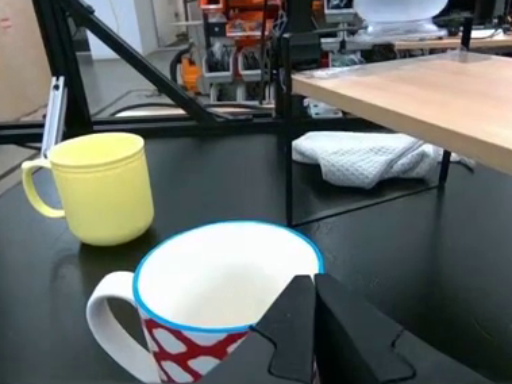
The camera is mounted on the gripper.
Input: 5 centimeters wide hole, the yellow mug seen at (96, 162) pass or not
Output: no
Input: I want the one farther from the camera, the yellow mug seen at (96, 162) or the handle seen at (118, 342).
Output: yellow mug
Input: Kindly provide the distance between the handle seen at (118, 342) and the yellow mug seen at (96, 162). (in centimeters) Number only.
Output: 19.4
